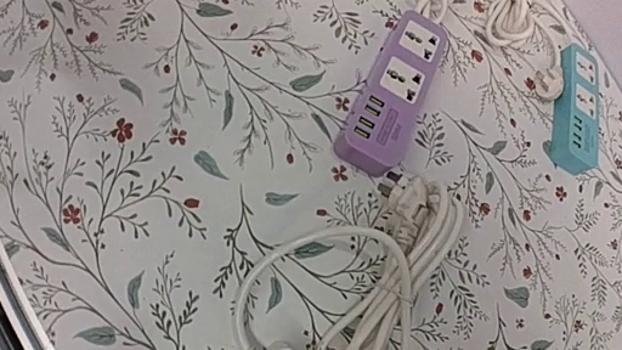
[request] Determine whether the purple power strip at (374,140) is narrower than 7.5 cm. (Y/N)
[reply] Y
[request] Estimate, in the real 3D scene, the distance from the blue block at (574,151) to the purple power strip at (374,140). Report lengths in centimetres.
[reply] 22.7
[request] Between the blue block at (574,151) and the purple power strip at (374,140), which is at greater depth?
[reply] blue block
